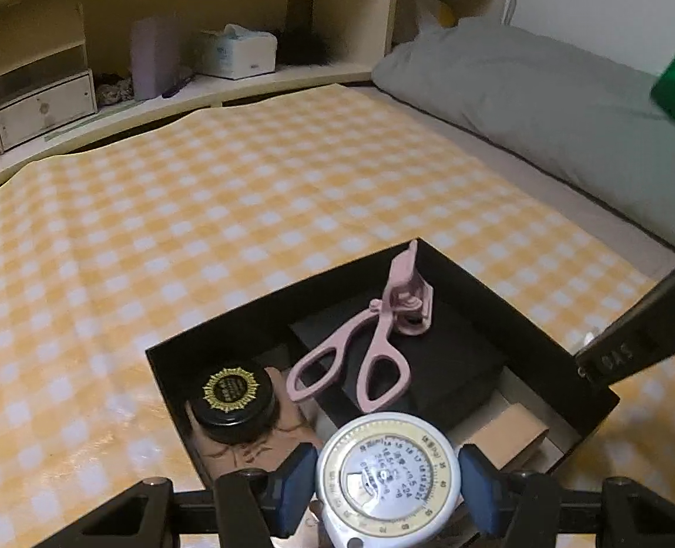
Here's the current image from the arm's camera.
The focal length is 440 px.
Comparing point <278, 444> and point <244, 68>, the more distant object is point <244, 68>.
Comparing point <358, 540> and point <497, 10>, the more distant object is point <497, 10>.
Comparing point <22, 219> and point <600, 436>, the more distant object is point <22, 219>.
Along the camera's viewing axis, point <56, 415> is 9.7 inches out.
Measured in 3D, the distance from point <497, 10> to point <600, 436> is 39.4 inches.
